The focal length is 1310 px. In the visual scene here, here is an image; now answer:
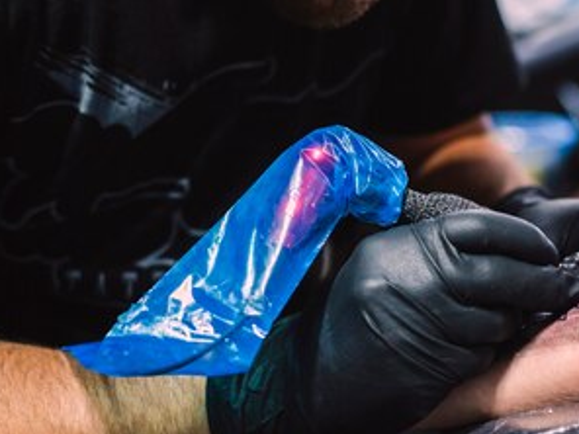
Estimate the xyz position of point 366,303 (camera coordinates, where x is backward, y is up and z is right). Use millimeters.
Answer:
(-818, -54, 48)

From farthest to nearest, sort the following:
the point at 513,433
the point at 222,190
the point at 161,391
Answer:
the point at 222,190
the point at 161,391
the point at 513,433

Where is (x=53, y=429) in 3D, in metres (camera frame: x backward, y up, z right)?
(-0.93, -0.15, -0.17)

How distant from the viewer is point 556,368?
0.87 metres

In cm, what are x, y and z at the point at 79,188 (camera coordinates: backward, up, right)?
(-110, 2, -18)

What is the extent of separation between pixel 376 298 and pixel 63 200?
38 centimetres

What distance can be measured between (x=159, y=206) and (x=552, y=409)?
43 cm

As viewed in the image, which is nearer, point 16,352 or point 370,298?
point 370,298

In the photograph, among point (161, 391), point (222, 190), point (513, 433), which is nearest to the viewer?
point (513, 433)

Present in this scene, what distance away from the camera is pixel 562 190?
3712mm

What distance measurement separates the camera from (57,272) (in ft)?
3.69

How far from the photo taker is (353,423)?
0.84m

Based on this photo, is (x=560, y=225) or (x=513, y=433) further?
(x=560, y=225)

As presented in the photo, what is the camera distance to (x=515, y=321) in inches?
33.9

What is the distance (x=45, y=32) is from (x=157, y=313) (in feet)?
1.04

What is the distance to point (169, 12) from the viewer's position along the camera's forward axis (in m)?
1.09

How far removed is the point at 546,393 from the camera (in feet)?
2.84

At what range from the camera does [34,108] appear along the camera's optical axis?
41.3 inches

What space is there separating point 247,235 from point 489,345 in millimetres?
175

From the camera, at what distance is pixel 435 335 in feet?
2.68

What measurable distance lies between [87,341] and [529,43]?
2091 mm

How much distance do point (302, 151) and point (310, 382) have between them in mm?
151
